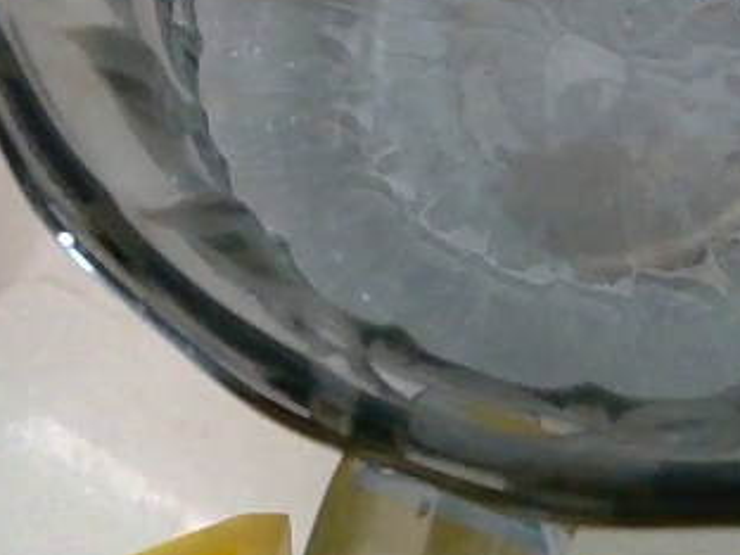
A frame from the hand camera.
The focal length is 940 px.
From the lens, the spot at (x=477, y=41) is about 0.135 meters away.
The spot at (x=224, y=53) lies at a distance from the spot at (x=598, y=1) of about 0.058 meters.
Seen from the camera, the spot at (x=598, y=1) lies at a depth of 0.131 meters.
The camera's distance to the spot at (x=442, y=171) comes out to 0.136 meters.
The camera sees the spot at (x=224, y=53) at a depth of 0.146 meters.
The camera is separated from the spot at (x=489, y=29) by 0.134 meters.
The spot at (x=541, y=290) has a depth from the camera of 0.134 meters.
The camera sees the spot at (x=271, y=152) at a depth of 0.144 meters.
